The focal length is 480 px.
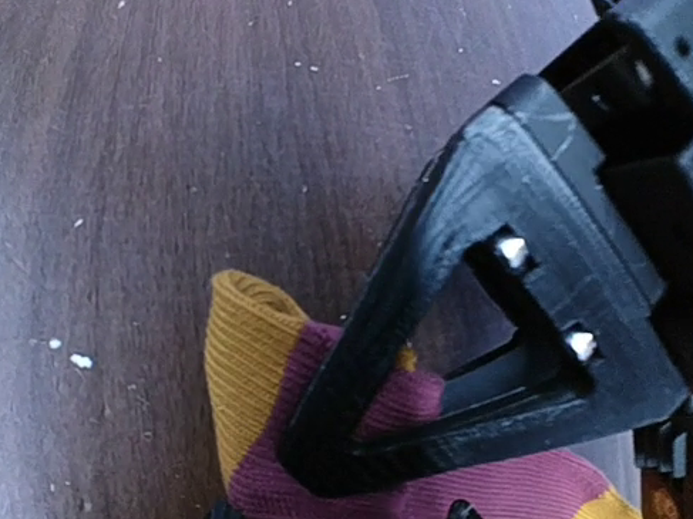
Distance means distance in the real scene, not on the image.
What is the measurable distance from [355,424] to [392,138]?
0.098 m

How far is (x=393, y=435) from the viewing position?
0.304 feet

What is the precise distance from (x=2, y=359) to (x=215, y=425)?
52mm

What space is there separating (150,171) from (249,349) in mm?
52

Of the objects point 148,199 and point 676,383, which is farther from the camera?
point 148,199

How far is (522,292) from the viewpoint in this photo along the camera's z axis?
7.9 cm

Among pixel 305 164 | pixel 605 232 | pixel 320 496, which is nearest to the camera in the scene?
pixel 605 232

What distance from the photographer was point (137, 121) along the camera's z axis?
0.375 feet

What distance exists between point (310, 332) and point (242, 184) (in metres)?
0.048

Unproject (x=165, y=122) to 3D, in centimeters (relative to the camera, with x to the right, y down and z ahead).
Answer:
(-4.7, -3.6, 11.8)

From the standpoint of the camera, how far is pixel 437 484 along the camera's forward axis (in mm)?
123

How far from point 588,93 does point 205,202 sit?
0.298 feet

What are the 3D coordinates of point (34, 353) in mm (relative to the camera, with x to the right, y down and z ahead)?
(-68, 20, 89)

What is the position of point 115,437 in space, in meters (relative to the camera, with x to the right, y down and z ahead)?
(-0.051, 0.039, 0.093)

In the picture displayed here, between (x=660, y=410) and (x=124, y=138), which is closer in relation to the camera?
(x=660, y=410)

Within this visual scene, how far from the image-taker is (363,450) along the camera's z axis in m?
0.091

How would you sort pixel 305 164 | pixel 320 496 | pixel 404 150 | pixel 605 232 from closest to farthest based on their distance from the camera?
pixel 605 232, pixel 320 496, pixel 305 164, pixel 404 150

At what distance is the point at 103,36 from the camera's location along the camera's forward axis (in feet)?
0.375

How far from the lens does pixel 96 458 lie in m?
0.090

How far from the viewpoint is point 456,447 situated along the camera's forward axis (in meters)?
0.086

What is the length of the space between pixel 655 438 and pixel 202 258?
12.7 centimetres

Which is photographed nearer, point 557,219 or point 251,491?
point 557,219

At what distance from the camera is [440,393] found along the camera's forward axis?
0.347 ft
